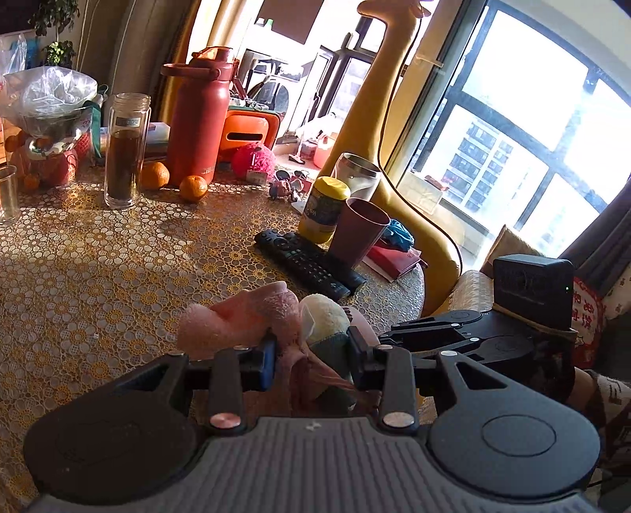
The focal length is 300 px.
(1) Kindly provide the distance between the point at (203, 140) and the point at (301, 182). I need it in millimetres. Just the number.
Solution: 234
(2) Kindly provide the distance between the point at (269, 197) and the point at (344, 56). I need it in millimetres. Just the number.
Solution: 2609
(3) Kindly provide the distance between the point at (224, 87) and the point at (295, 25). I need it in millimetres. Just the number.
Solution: 2051
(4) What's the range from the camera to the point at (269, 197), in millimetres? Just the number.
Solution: 599
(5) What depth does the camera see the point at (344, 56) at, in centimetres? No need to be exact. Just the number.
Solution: 236
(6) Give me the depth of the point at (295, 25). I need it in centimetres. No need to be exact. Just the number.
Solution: 177
